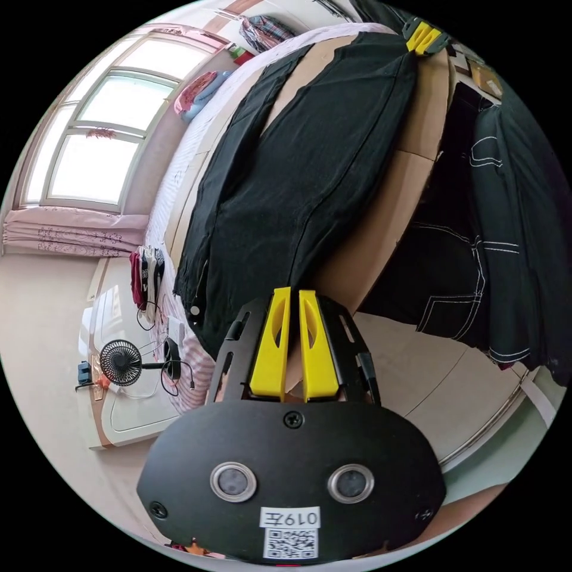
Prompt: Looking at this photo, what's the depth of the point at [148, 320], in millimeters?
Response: 972 mm

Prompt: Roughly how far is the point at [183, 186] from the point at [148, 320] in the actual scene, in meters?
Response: 0.970 m

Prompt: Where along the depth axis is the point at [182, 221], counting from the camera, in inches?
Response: 26.7 in

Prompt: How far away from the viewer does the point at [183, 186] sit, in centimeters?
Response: 75.0 cm

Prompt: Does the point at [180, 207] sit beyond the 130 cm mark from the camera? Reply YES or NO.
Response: NO

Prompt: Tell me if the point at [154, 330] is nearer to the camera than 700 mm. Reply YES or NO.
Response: NO

